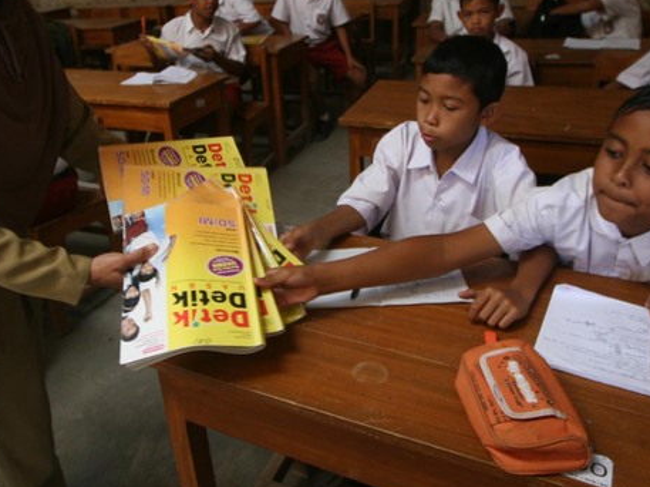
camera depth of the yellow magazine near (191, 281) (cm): 79.6
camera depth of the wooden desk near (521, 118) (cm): 172.6
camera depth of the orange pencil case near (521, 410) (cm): 65.8
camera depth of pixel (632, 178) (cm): 86.0
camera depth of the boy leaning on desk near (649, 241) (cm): 91.5
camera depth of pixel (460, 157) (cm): 120.7
